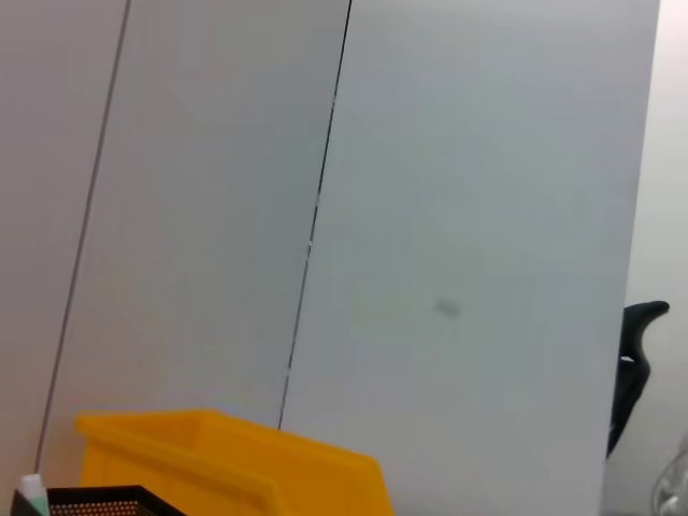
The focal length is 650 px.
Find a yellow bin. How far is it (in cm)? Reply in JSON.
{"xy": [211, 462], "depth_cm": 42.4}
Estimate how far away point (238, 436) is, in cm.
57.2
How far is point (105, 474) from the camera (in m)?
0.475
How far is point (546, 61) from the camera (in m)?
0.841
